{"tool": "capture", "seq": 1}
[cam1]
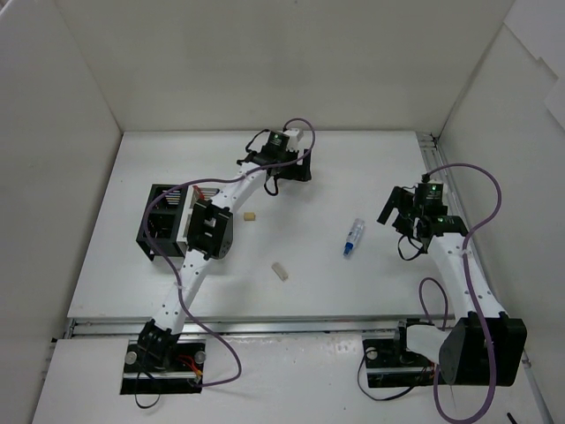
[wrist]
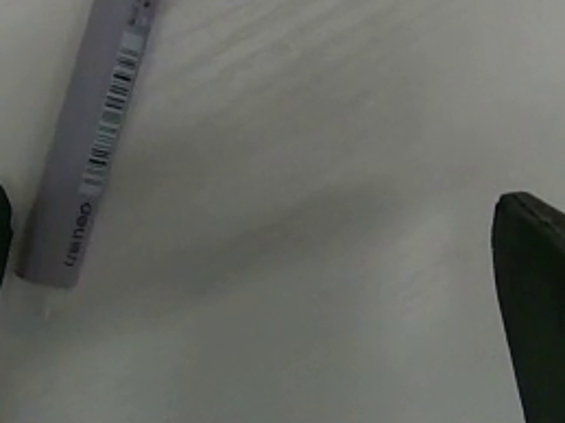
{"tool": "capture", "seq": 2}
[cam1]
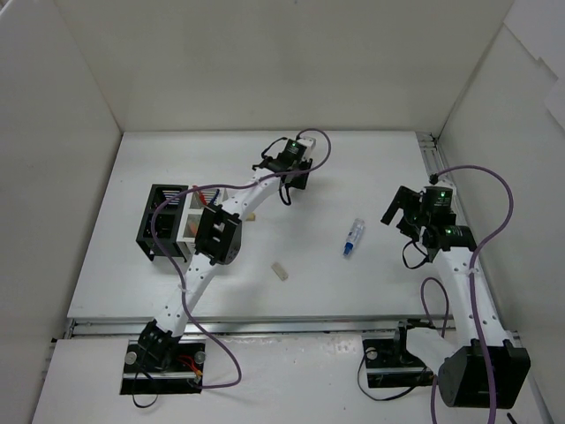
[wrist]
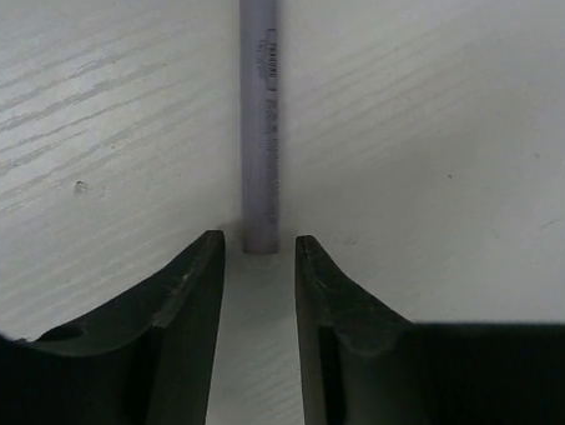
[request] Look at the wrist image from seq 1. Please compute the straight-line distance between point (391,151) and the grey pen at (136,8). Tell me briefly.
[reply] About 5.7 centimetres, straight-line.
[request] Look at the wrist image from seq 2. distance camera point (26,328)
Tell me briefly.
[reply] 14.1 centimetres from the camera.
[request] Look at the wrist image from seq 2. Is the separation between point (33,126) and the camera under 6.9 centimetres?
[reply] no
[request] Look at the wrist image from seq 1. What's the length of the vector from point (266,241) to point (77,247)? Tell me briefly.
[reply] Best guess: 3.5 centimetres.
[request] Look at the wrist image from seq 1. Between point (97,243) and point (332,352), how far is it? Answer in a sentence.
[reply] My estimate is 5.1 centimetres.
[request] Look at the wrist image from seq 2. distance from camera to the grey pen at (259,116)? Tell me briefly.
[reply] Estimated at 13.7 centimetres.
